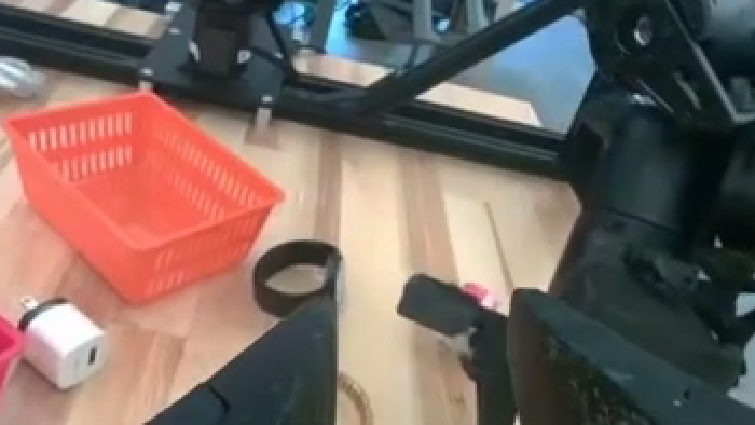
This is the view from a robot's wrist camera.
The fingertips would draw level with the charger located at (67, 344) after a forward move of 0.197 m.
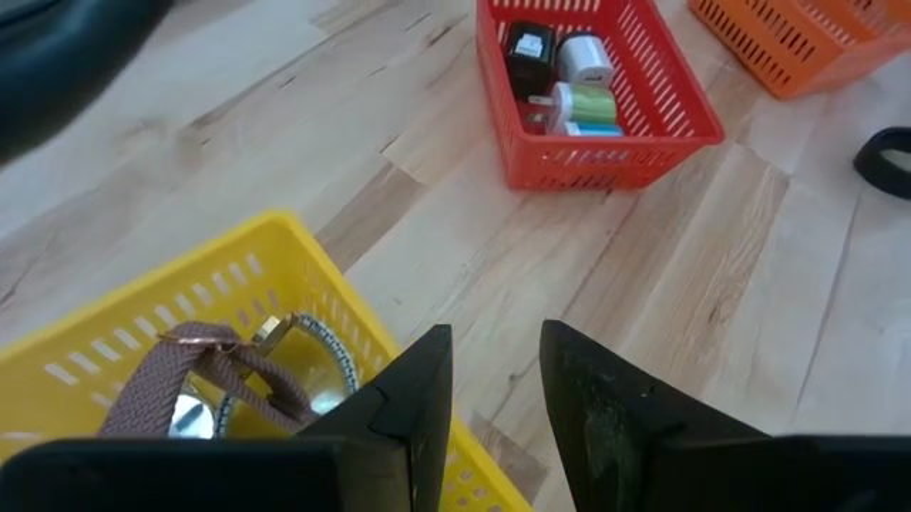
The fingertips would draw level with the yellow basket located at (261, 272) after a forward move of 0.076 m.
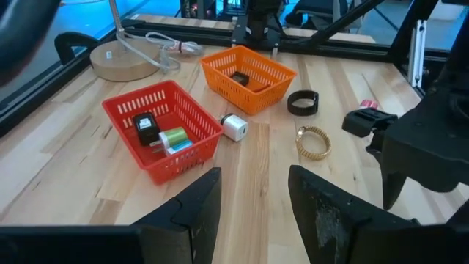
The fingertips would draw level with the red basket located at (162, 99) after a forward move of 0.290 m.
